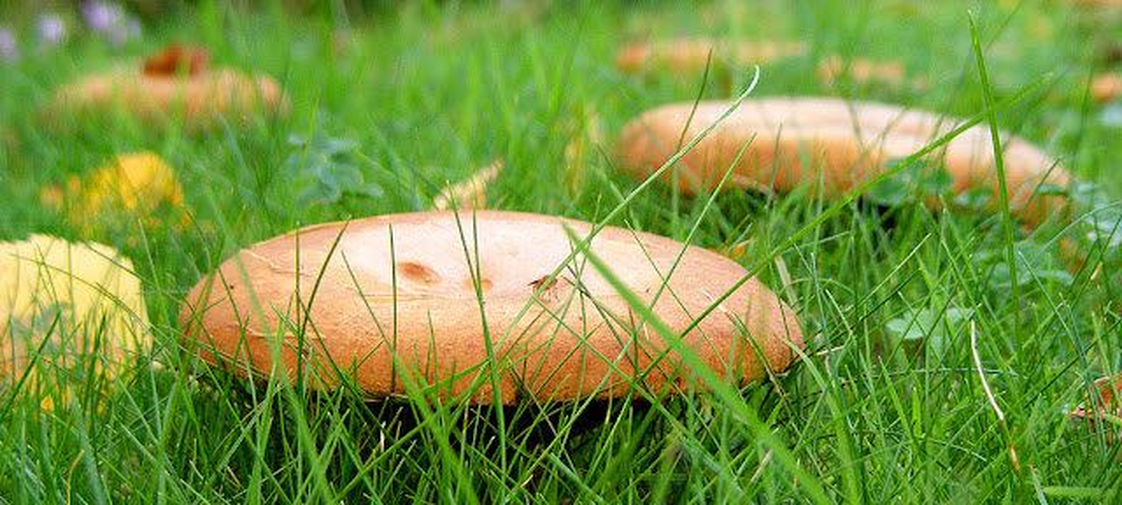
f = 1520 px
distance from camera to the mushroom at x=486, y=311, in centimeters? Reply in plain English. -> In this image, the depth of the mushroom at x=486, y=311 is roughly 29.9 centimeters.
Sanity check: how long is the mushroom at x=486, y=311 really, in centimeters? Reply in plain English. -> The overall length of the mushroom at x=486, y=311 works out to 12.1 centimeters.
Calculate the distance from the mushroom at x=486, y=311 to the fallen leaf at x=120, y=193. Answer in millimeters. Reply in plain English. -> The direct distance between the mushroom at x=486, y=311 and the fallen leaf at x=120, y=193 works out to 170 millimeters.
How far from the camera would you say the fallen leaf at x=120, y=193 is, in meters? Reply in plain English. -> The range from the camera to the fallen leaf at x=120, y=193 is 0.427 meters.
